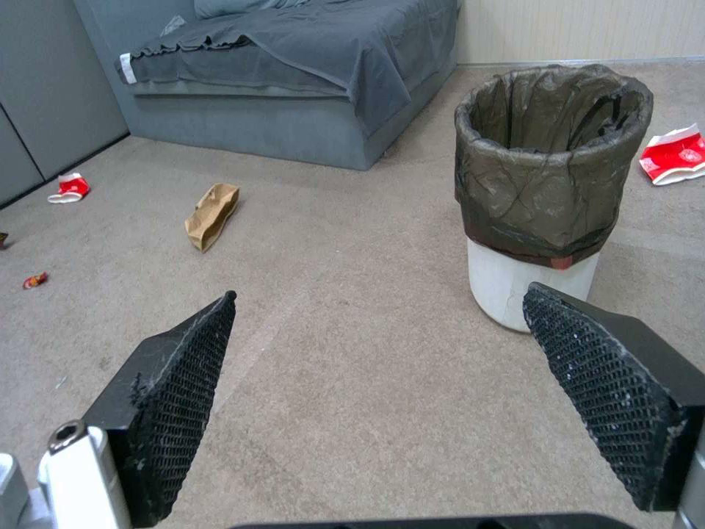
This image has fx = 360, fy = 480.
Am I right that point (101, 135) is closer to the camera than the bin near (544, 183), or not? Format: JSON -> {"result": false}
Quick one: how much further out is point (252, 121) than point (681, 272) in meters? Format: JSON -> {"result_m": 0.638}
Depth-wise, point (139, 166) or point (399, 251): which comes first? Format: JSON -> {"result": "point (399, 251)"}
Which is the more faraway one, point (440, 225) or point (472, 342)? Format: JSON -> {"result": "point (440, 225)"}
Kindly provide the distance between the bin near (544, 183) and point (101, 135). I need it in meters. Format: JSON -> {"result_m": 1.813}
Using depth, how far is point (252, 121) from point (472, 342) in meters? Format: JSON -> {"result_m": 0.993}
